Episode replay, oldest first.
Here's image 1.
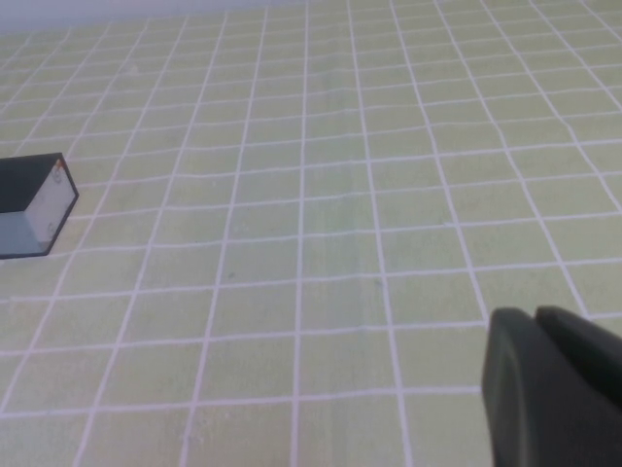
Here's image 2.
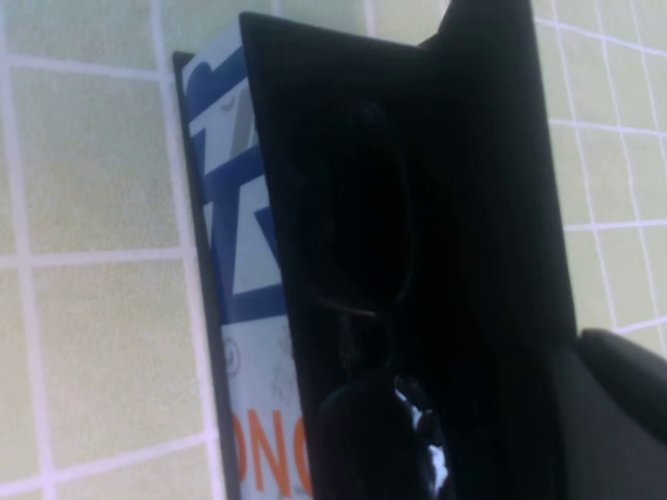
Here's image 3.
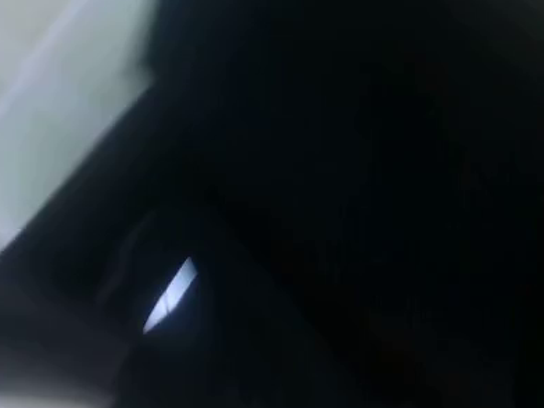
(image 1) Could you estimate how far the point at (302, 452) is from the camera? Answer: 257 millimeters
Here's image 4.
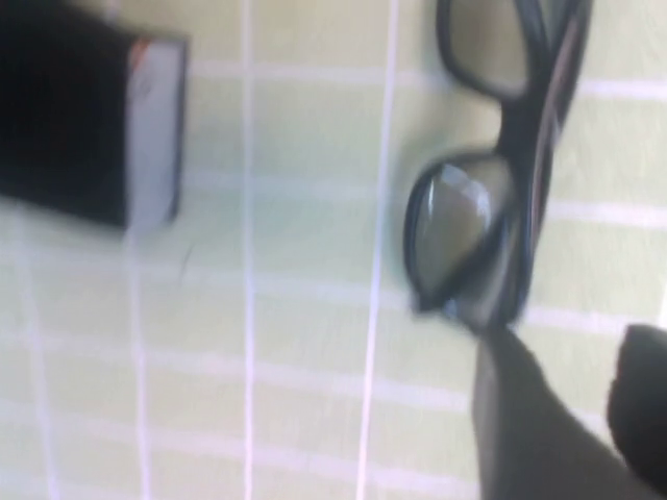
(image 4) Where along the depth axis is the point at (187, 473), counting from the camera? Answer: 277 millimeters
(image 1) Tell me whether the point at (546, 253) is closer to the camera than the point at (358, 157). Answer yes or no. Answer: Yes
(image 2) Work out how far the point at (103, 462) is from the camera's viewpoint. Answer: 149 millimeters
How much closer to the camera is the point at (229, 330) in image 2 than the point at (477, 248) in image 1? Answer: 182 millimeters
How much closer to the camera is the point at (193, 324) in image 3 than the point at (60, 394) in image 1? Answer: 93 millimeters
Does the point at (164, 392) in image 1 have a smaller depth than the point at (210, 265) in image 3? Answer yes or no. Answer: No
